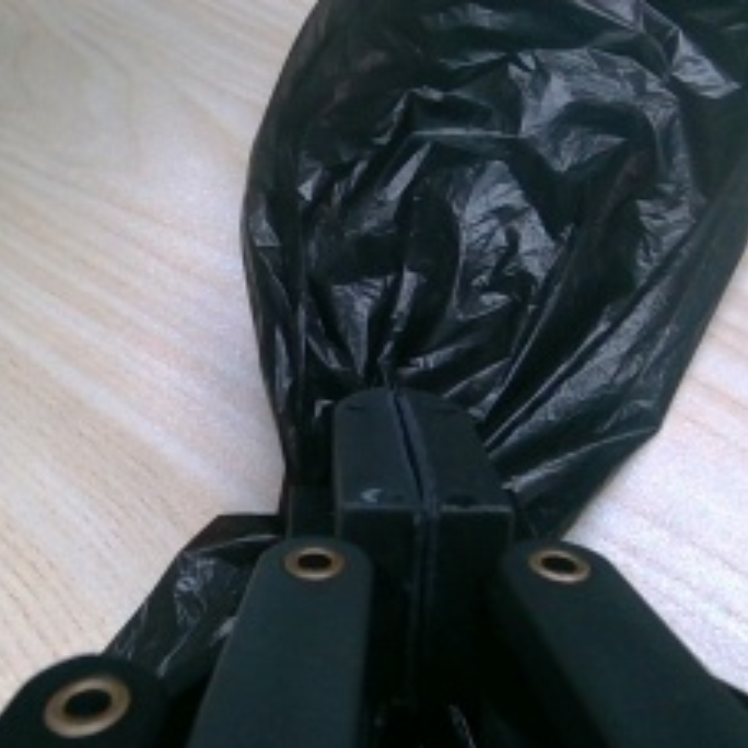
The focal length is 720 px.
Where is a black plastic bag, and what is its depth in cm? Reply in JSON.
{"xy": [513, 149], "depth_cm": 13.6}
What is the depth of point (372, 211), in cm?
12.5
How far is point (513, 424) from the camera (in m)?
0.097
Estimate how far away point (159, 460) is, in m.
0.121
